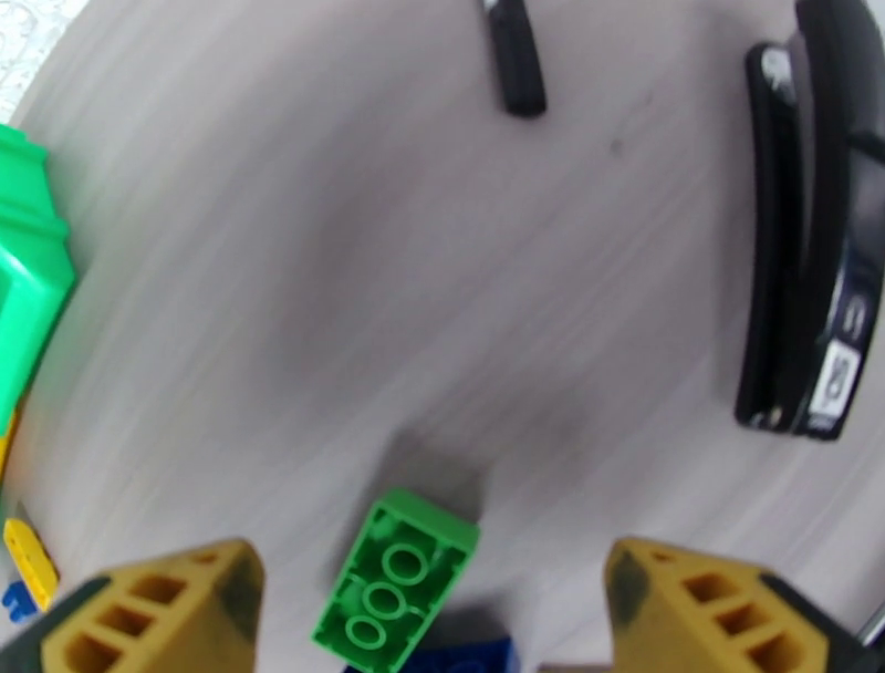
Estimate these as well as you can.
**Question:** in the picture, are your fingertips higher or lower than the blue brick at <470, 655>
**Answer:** higher

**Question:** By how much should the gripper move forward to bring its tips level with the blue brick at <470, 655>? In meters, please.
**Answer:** 0.009 m

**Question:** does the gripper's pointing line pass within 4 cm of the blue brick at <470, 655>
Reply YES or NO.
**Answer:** NO

